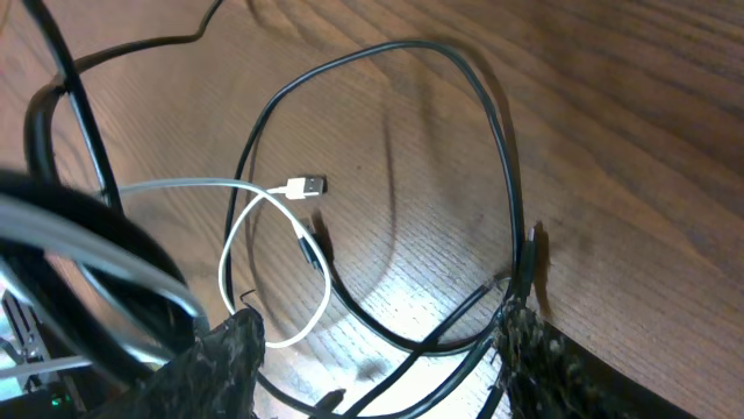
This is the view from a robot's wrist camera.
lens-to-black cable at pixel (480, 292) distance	8 in.
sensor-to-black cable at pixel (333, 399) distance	9 in.
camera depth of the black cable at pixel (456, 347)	8 in.
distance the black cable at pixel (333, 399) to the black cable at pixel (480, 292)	5 in.
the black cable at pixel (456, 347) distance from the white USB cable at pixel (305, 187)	6 in.
